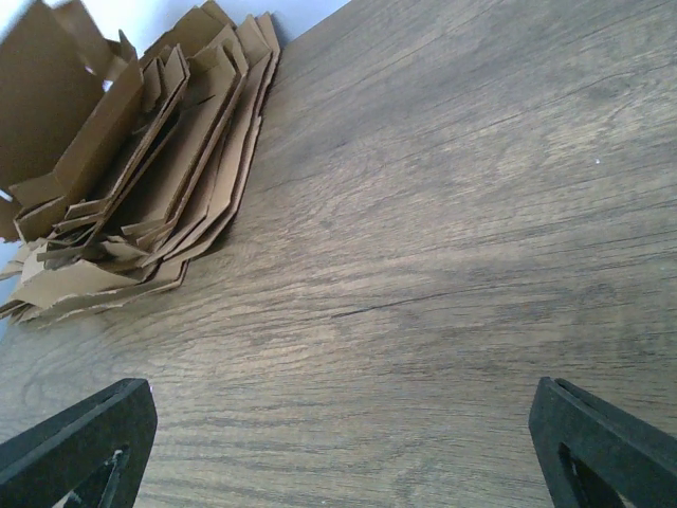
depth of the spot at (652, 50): 8.4 inches.
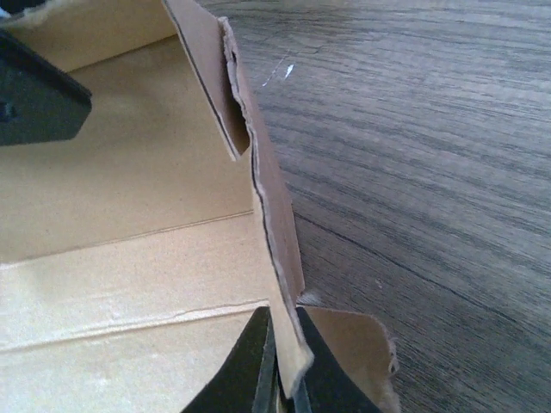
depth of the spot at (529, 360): 4.3 inches.
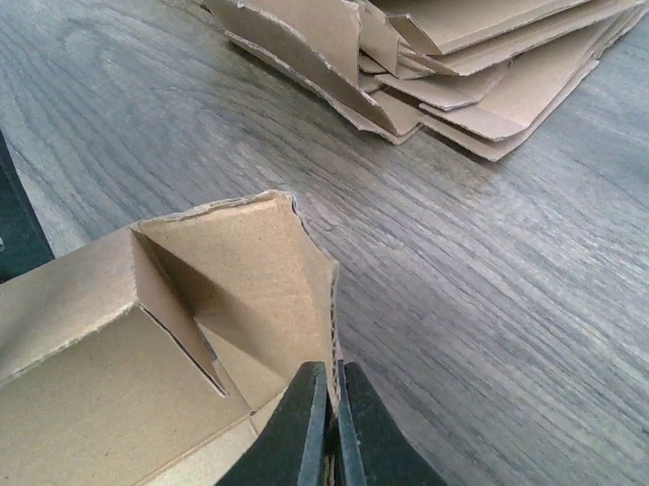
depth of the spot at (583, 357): 7.7 inches.
